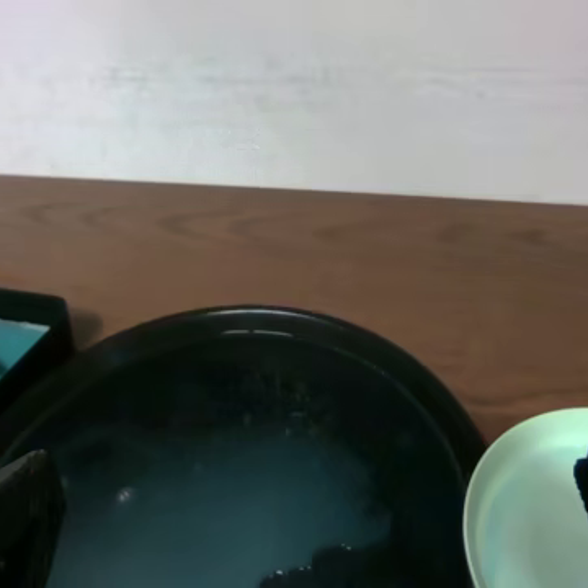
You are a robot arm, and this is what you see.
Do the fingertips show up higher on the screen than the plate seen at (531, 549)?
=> yes
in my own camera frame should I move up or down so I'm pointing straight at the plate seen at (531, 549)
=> down
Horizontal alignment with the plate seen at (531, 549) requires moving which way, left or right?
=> right
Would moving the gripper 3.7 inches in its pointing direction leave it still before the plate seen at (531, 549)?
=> yes
